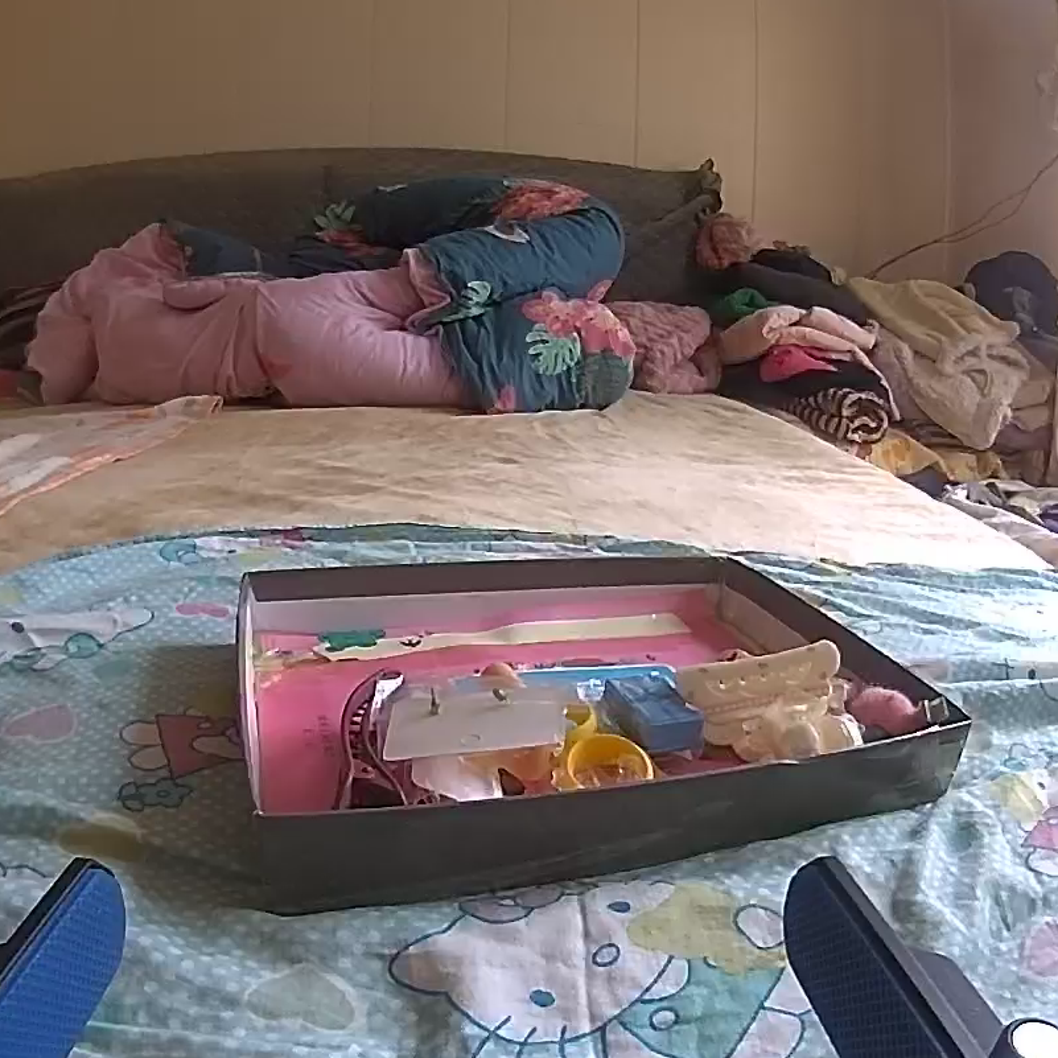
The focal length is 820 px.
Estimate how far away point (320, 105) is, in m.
1.93
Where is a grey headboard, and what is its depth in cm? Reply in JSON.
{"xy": [21, 231], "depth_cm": 181.1}
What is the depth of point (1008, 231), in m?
1.73
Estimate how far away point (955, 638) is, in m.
0.48
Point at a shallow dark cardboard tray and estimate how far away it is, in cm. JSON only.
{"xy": [329, 857], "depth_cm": 24.2}
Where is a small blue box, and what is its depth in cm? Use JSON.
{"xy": [645, 708], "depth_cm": 33.3}
